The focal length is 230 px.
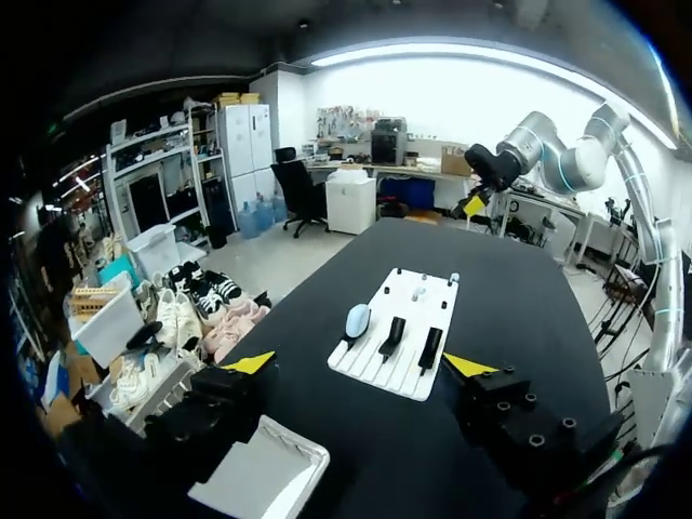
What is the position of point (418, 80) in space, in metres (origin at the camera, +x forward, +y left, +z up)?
(2.251, -0.790, 2.655)

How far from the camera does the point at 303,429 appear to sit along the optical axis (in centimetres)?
23.9

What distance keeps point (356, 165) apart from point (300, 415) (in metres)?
2.688

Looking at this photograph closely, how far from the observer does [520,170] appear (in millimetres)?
363

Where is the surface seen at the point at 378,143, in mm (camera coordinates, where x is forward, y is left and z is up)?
(2545, -216, 1627)

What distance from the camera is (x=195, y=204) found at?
2340mm

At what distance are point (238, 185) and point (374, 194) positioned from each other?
195.2 cm

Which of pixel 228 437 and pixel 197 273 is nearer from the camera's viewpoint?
pixel 228 437

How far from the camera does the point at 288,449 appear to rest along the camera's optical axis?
0.207 m

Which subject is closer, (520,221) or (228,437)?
(228,437)

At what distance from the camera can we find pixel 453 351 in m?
0.339

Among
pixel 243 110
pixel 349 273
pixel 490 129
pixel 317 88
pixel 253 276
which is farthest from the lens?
pixel 317 88

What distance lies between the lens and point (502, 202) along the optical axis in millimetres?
2203

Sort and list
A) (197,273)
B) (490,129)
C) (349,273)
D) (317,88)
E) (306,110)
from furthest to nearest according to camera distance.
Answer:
1. (306,110)
2. (317,88)
3. (490,129)
4. (197,273)
5. (349,273)

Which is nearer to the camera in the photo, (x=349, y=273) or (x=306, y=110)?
(x=349, y=273)

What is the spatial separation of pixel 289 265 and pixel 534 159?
2.116 meters

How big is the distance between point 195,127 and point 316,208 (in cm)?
239.1

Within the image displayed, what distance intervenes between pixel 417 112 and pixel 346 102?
116.4 centimetres

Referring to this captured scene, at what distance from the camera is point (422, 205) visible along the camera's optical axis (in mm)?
2866

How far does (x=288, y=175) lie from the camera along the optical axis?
222.9 centimetres

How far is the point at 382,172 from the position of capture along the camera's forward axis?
285.7 centimetres

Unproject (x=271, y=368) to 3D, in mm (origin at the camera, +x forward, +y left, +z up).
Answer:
(93, 41, -44)

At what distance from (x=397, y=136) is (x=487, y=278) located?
2525 millimetres
